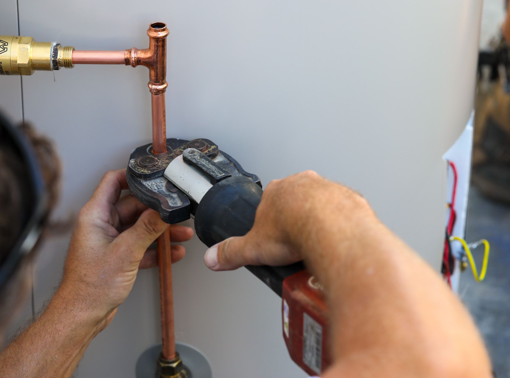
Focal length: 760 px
The span of the vertical copper pipe at pixel <158, 147> along its longest direction is 32.5 centimetres.
A gripper closing on the black rubber tool grip at pixel <236, 222> needs an opening of about 6.7 centimetres.
From where the picture was taken, the black rubber tool grip at pixel <236, 222> is about 67.0 centimetres away.
The straight-line distance between the black rubber tool grip at pixel <236, 222> and the horizontal copper pipe at pixel <98, 57> is 19.8 centimetres.
